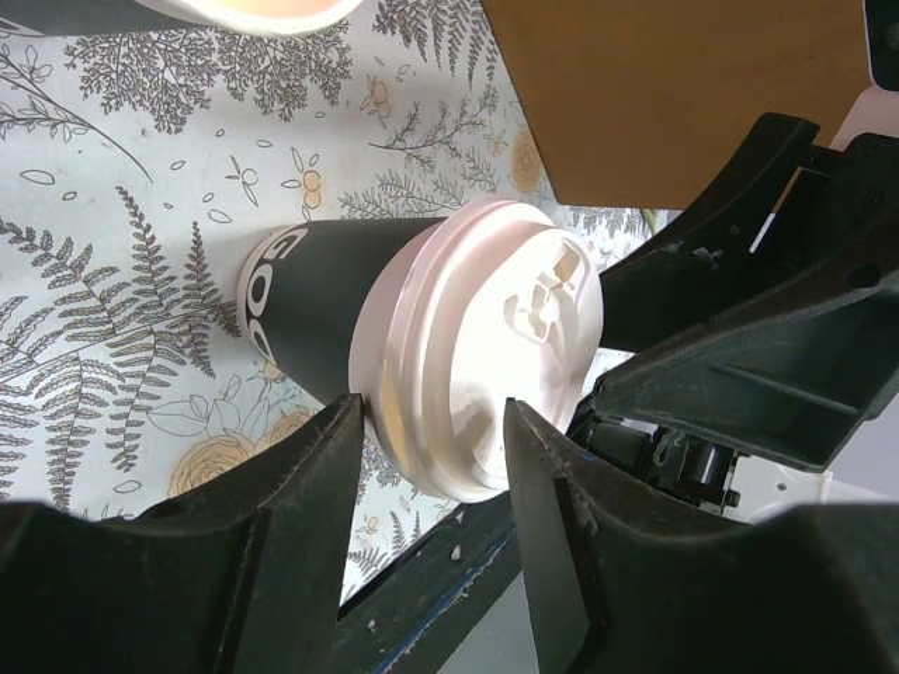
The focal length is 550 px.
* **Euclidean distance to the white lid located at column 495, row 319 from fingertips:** 29 millimetres
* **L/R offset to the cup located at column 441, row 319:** 2 millimetres right
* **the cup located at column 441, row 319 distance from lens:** 137 millimetres
